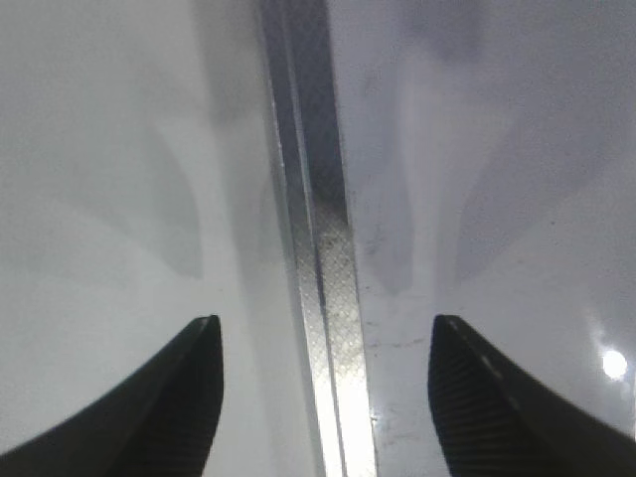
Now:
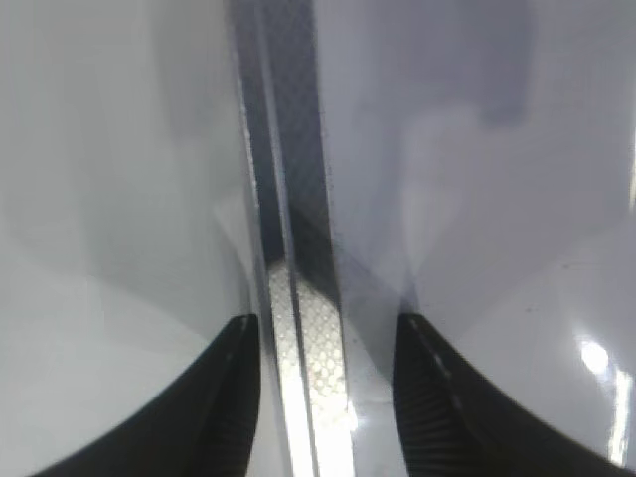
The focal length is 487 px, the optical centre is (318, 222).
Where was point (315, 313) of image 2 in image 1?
[331, 277]
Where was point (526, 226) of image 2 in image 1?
[512, 198]
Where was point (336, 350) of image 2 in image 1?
[350, 310]
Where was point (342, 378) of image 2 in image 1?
[356, 335]
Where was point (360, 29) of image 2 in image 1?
[364, 33]
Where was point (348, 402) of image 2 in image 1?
[361, 358]
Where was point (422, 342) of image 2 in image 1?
on the gripper
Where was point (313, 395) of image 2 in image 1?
[331, 350]
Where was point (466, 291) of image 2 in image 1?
[462, 257]
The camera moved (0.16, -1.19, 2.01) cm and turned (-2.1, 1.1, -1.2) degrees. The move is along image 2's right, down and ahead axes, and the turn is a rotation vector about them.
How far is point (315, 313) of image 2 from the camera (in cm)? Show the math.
Match in image 1: (331, 277)
Lens distortion: small
Corrected for the turn = (331, 277) rotated by (2.1, -1.1, 1.2) degrees = (321, 259)
Parallax in y = 259 - 313 = -54 px
Pixels from centre = 259 - 222 = 37 px
Depth = (focal length * move down - pixels from centre * move ahead) / parallax = (487 * (-1.19) - 37 * 2.01) / (-54) = (-579.53 - 74.37) / (-54) = -653.9 / (-54) = 12.1 cm
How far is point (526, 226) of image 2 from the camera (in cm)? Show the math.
Match in image 1: (512, 198)
Lens distortion: small
Corrected for the turn = (512, 198) rotated by (2.1, -1.1, 1.2) degrees = (502, 184)
Parallax in y = 184 - 226 = -42 px
Pixels from centre = 184 - 222 = -38 px
Depth = (focal length * move down - pixels from centre * move ahead) / parallax = (487 * (-1.19) - (-38) * 2.01) / (-42) = (-579.53 - (-76.38)) / (-42) = -503.15 / (-42) = 12.0 cm
